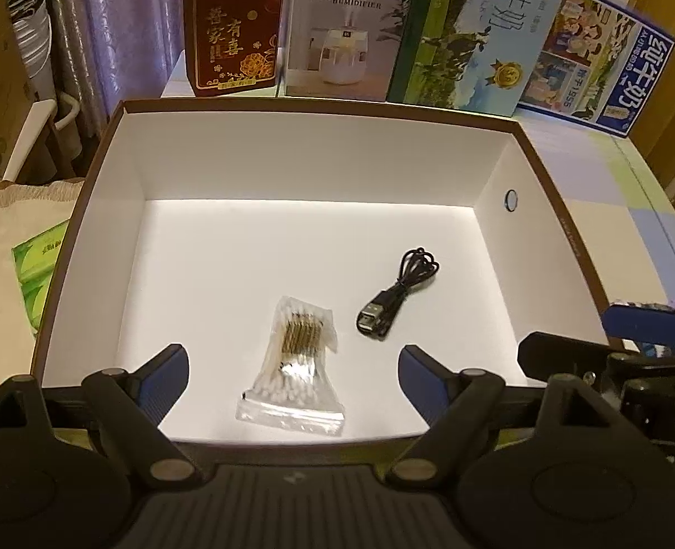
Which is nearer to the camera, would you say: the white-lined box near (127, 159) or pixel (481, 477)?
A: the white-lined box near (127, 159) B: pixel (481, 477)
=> B
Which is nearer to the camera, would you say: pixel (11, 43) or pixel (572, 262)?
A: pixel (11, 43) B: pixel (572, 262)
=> B
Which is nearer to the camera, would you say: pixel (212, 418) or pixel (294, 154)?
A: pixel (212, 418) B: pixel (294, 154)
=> A
